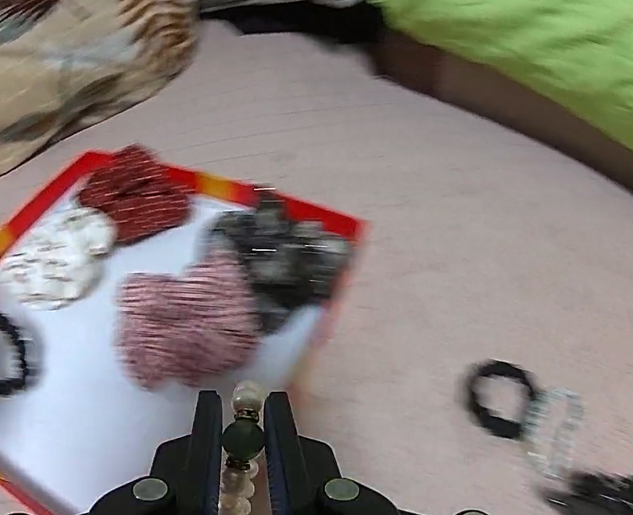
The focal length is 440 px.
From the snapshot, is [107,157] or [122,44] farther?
[122,44]

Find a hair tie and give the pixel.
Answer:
(501, 394)

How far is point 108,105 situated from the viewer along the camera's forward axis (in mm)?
448

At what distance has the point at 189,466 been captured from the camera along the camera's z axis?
0.082 m

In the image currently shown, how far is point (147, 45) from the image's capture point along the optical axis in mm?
446

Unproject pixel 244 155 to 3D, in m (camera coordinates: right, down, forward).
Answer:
(-0.067, -0.099, 0.410)

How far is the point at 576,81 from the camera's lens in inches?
14.70

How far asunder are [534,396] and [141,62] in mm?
508

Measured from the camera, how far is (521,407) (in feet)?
0.831

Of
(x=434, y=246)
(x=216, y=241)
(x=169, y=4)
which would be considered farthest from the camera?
(x=169, y=4)

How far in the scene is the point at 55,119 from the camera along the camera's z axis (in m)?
0.399

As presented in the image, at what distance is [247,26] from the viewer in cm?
59.5

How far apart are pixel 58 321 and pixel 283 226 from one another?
16.7cm

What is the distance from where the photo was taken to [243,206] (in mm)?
342

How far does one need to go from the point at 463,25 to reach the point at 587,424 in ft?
1.281

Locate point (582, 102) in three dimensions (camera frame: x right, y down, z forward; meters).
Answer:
(0.293, -0.167, 0.387)

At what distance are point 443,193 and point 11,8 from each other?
50.9 cm

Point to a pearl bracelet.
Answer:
(238, 505)

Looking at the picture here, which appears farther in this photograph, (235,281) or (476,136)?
(476,136)
